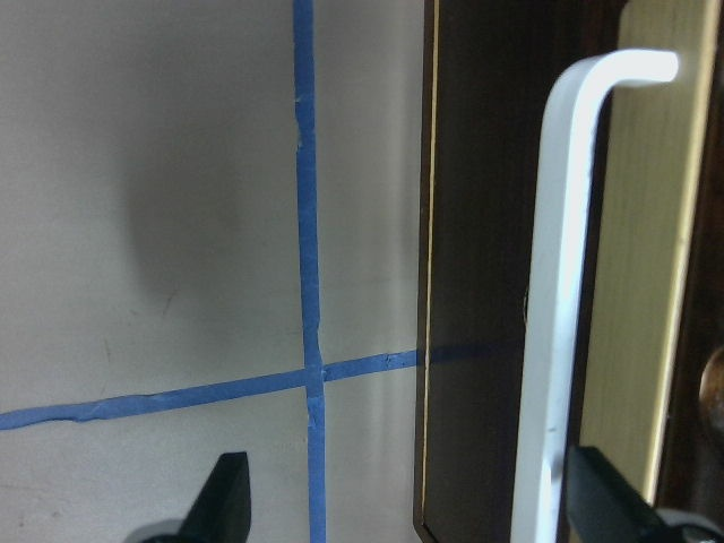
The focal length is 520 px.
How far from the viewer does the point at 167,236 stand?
0.825ft

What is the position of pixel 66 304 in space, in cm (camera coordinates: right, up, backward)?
(-13.8, -1.4, -24.1)

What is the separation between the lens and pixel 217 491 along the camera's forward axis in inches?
4.88

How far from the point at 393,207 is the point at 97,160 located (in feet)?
0.480

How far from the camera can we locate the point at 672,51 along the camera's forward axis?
133 mm

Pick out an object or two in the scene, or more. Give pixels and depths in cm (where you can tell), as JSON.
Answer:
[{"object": "drawer", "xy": [701, 248], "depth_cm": 13.2}, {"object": "small round knob", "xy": [713, 391]}, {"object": "white bent bar", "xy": [554, 294], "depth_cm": 14.1}]

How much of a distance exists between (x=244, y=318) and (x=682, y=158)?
20.7 cm

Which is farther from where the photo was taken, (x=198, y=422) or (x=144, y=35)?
(x=198, y=422)

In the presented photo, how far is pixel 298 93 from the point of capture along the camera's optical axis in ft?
0.850

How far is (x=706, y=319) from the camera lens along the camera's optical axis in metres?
0.134

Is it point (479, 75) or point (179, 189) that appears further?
point (179, 189)

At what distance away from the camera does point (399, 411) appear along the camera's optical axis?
317mm

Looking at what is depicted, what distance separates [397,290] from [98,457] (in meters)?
0.176

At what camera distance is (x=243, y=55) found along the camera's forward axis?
0.247 m

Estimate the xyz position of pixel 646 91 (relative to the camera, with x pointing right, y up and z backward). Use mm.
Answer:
(75, 49, -140)

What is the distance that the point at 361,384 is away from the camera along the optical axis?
11.98 inches

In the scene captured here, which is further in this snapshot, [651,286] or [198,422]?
[198,422]

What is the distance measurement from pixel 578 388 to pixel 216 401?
0.184 metres
